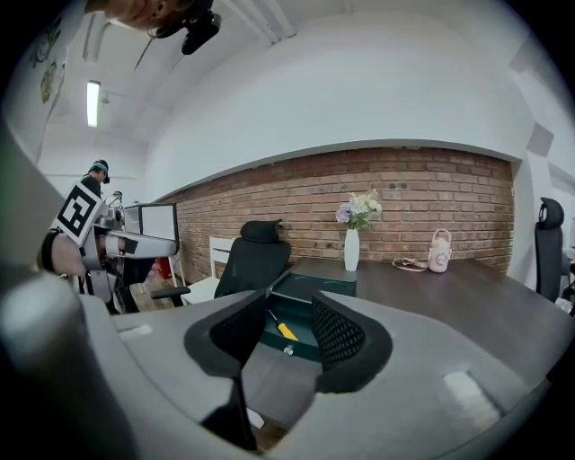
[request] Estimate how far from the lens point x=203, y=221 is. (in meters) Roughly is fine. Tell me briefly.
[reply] Roughly 1.3 m.
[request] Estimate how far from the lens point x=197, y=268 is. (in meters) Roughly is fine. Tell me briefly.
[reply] Roughly 1.5 m.
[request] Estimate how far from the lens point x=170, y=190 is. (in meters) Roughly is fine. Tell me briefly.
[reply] Roughly 1.5 m.
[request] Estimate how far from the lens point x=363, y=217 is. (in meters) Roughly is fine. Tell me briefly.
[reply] Roughly 0.6 m.
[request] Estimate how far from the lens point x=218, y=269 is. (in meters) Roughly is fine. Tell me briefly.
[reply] Roughly 1.3 m.
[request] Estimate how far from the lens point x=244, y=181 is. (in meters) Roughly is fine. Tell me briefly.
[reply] Roughly 1.0 m.
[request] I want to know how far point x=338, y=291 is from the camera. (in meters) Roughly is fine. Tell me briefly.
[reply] Estimated at 0.4 m.
